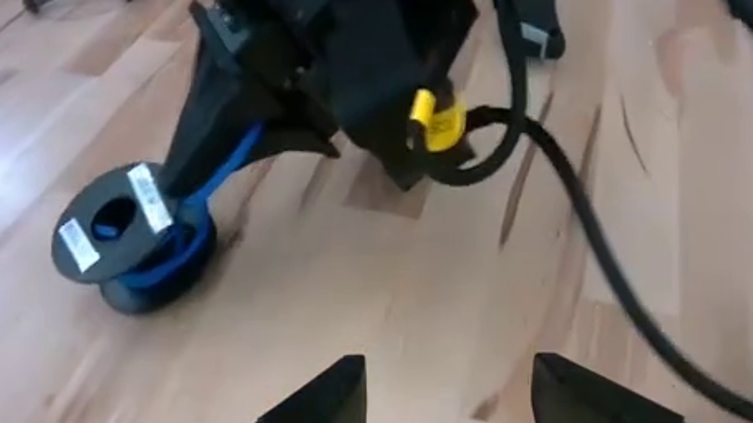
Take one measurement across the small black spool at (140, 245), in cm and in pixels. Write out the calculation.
True size ≈ 6.7 cm
Endpoints: (80, 194), (190, 287)
Size in pixels = √((190 - 80)² + (287 - 194)²) = 144 px
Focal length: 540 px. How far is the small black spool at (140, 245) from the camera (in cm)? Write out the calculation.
Depth = focal length · true size / size in pixels = 540 · 6.7 / 144 = 25.1 cm
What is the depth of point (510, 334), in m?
0.249
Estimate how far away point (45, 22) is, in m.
0.447
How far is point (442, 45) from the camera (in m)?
0.191
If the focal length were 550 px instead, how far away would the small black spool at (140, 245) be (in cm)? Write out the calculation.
Depth = focal length · true size / size in pixels = 550 · 6.7 / 144 = 25.6 cm
